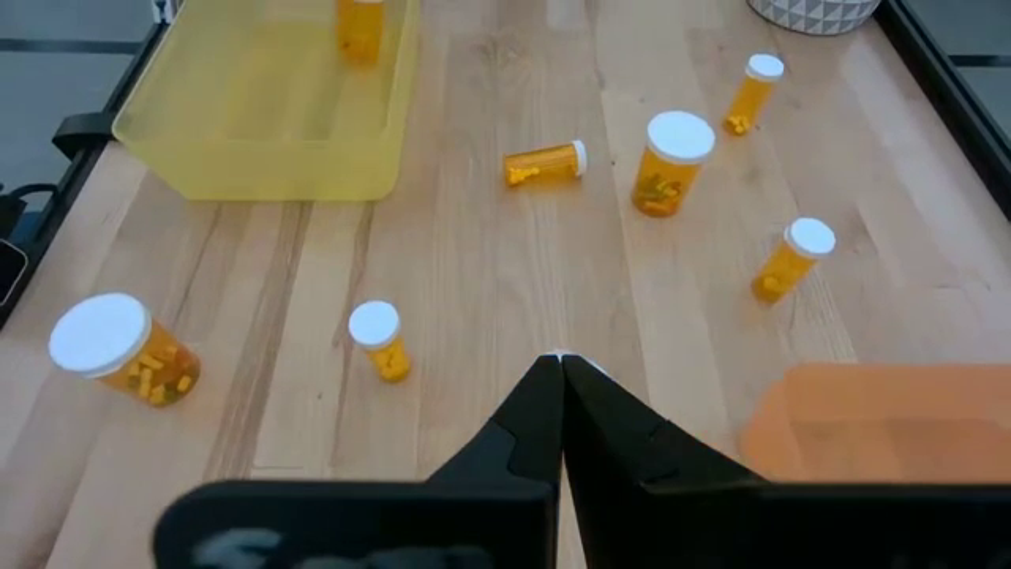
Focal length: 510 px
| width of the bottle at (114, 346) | 4.4 cm |
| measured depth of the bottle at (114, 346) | 25.7 cm |
